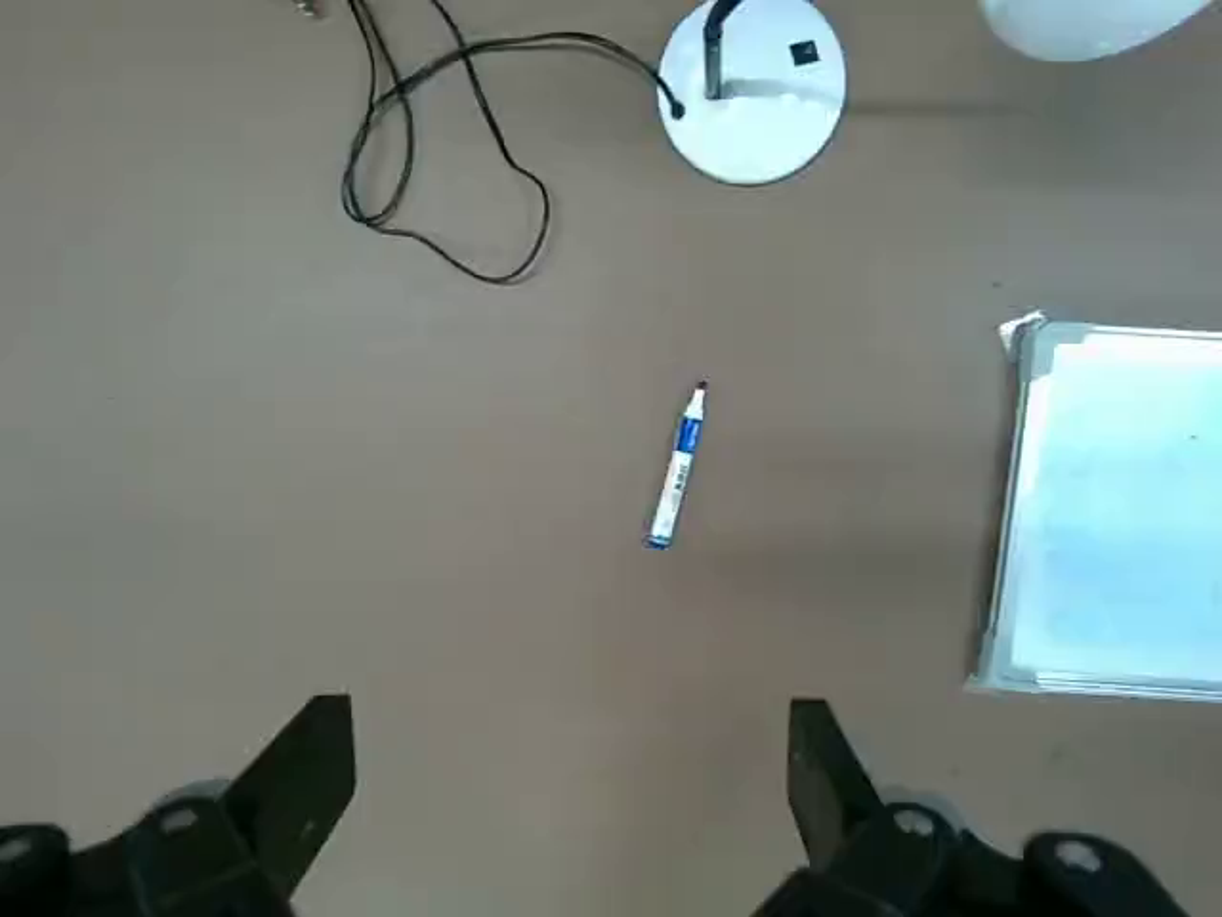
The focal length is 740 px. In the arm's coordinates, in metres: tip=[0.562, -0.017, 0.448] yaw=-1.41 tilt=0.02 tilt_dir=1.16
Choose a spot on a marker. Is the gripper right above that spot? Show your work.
Marker: pixel (678, 472)
Spot straight below the gripper: (625, 469)
Offset right in the image ~ 0.042 m
Offset up in the image ~ -0.001 m
Image right, in the arm's axes = (cos(yaw), sin(yaw)) = (cos(-1.41), sin(-1.41)) = (0.160, -0.987)
Image up, in the arm's axes = (-sin(yaw), cos(yaw)) = (0.987, 0.160)
Move = offset right * image right + offset up * image up = 0.042 * (0.160, -0.987) + (-0.001) * (0.987, 0.160) = (0.006, -0.042) m
New position = tip + move = (0.562, -0.017) + (0.006, -0.042) = (0.568, -0.059) m
Length of the move = sqrt(0.006**2 + (-0.042)**2) = 0.042 m
Lined up (within 0.02 m)? 0.042 >= 0.02, so no
